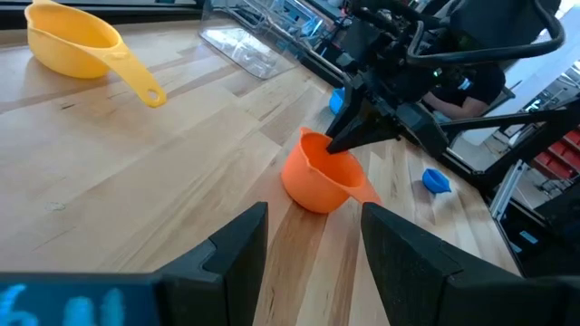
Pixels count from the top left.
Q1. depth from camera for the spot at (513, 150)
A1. 67.3 centimetres

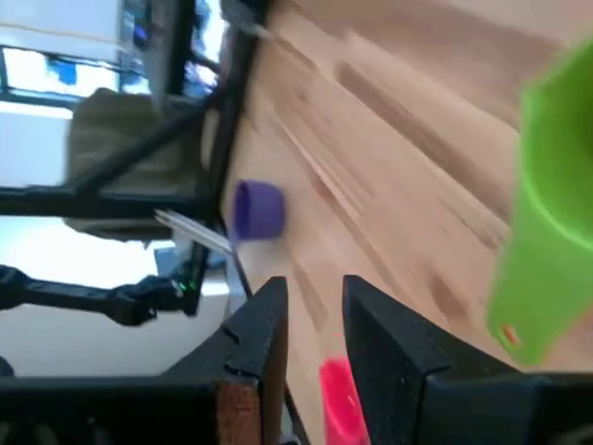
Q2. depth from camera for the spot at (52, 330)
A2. 278.5 centimetres

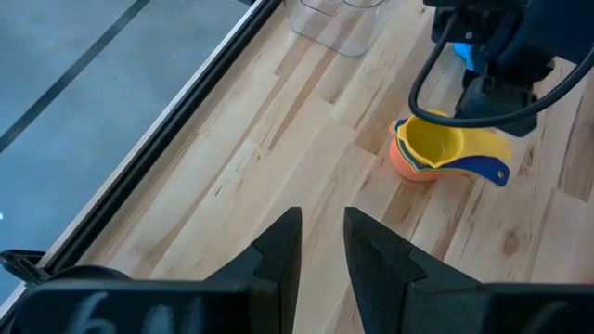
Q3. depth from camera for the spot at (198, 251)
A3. 39.1 centimetres

